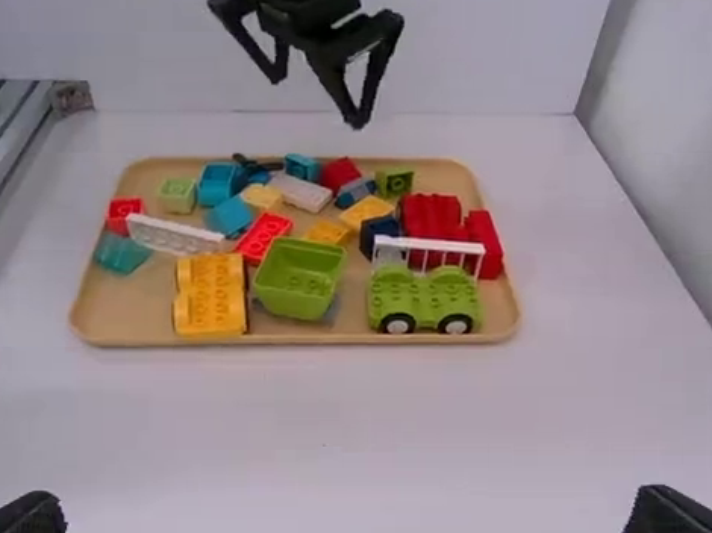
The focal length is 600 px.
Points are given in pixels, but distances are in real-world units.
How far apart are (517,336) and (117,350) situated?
1.089 ft

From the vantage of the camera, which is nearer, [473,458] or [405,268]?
[473,458]

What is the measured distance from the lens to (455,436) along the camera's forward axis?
1.410ft

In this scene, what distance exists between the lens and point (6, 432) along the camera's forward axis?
0.411m

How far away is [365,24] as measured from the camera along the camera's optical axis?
0.370 meters

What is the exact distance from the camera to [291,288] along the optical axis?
0.495 m

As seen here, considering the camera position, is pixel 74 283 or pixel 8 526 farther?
pixel 74 283

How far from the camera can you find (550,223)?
0.628m

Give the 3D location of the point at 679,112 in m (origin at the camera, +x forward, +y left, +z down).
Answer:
(0.626, -0.334, -0.158)

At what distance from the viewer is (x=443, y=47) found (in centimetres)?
73.5

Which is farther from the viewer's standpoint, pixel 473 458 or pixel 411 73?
pixel 411 73

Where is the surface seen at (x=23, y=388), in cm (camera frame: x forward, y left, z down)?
(43.9, 25.3, 9.3)

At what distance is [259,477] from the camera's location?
1.300ft

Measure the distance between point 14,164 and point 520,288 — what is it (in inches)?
21.05

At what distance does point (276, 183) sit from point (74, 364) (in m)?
0.273

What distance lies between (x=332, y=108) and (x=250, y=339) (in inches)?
15.95

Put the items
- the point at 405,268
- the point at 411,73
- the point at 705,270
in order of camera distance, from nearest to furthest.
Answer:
the point at 405,268 → the point at 705,270 → the point at 411,73

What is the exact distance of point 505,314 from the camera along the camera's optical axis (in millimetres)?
521

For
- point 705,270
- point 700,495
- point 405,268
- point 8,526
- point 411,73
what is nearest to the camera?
point 8,526

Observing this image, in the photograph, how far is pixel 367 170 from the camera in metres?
0.676

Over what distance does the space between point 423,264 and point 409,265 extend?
0.050ft

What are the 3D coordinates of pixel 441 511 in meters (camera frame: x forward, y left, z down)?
(0.386, -0.057, 0.163)

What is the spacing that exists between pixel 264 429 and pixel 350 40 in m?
0.268
